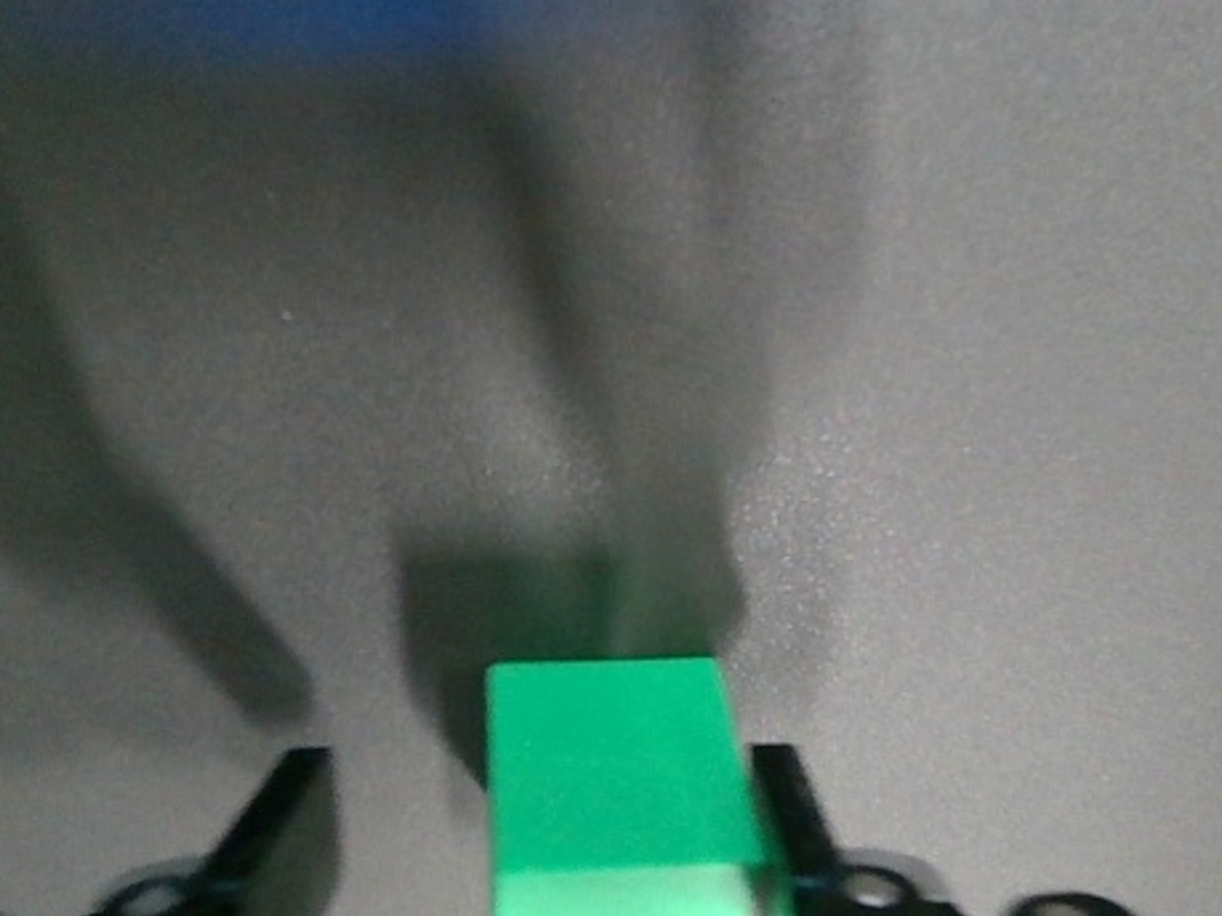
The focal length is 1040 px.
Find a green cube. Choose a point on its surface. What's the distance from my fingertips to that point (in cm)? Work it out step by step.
Where the fingertips would meet: pixel (545, 838), depth ≈ 16.4 cm
Green cube: pixel (611, 824), depth ≈ 13.5 cm
Forward = object depth - fingertip depth = 13.5 - 16.4 = -2.9 cm
Right of the fingertips ≈ 1.0 cm
Down from the fingertips ≈ -1.3 cm
Total distance = √(forward² + right² + down²) = √((-2.9)² + 1.0² + (-1.3)²) = 3.3 cm
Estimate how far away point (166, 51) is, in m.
0.10
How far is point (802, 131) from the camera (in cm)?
10.9
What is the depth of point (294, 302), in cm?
11.4
